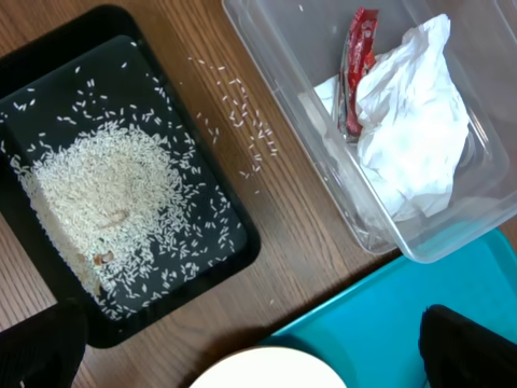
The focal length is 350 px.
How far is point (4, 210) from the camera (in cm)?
31.8
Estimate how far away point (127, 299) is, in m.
0.350
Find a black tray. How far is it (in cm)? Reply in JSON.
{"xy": [101, 32], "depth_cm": 33.1}
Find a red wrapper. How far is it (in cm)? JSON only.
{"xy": [358, 55], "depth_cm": 34.2}
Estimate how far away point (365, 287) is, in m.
0.370
